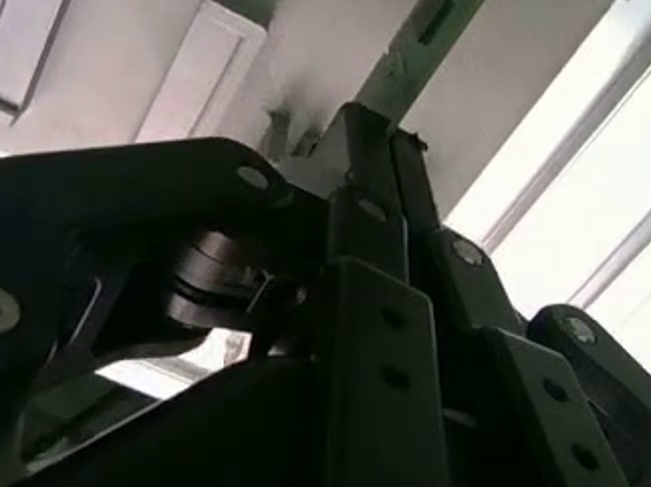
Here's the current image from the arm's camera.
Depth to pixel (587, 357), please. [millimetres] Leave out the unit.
118
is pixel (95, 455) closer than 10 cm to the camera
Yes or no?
yes
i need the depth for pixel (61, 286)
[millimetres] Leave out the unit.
81
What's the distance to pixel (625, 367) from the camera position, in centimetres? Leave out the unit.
12
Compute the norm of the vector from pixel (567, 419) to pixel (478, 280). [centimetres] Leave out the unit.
4
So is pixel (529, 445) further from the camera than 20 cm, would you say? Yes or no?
no
